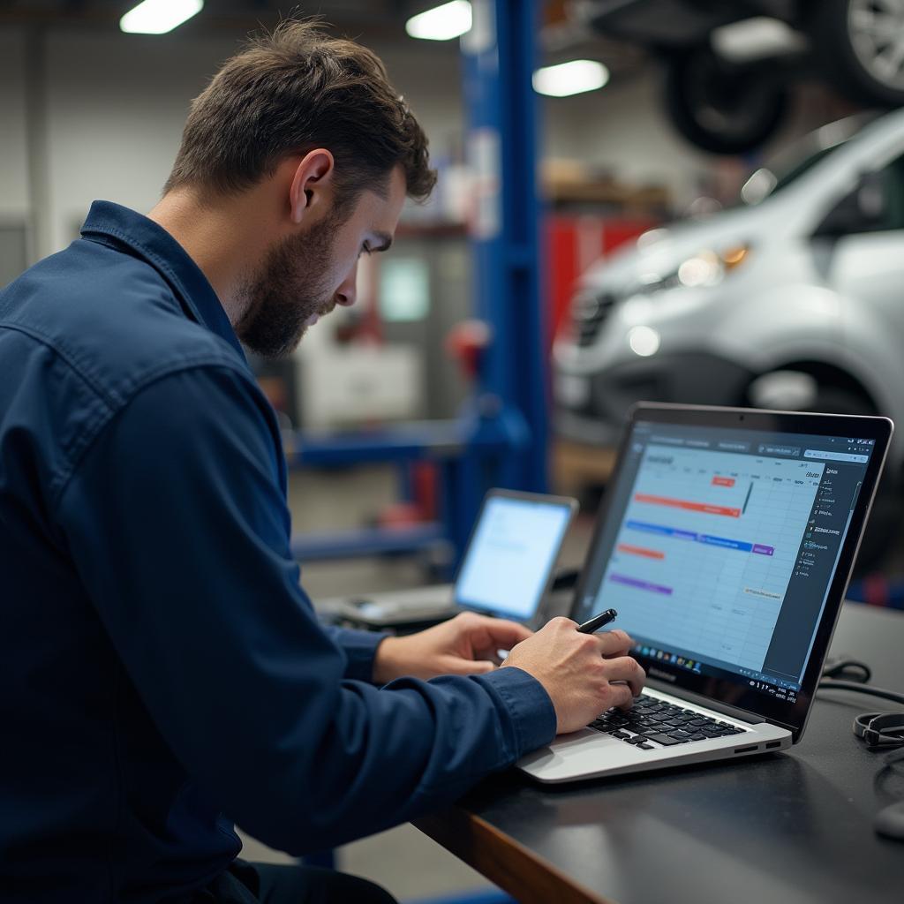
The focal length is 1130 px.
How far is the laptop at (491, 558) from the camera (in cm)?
162.6
